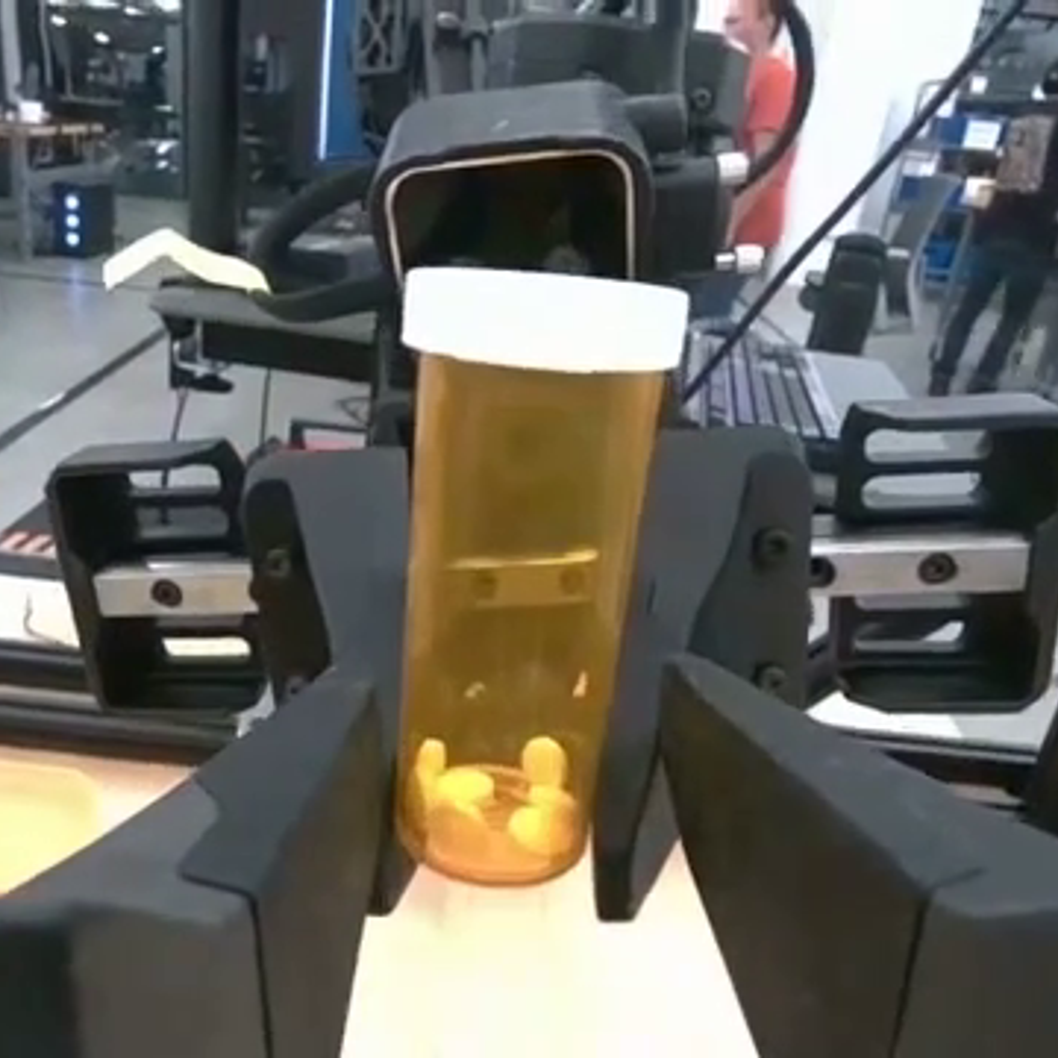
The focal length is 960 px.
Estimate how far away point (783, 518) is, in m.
0.15
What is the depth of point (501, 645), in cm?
9.3
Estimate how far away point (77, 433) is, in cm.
327.4
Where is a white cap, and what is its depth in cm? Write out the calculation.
Position in the image: (539, 321)
Edges: (402, 310), (684, 333)
Size in pixels = √((684 - 402)² + (333 - 310)²) = 283 px
Physical size ≈ 2.5 cm
Distance = focal length · physical size / size in pixels = 960 · 2.5 / 283 = 8.5 cm
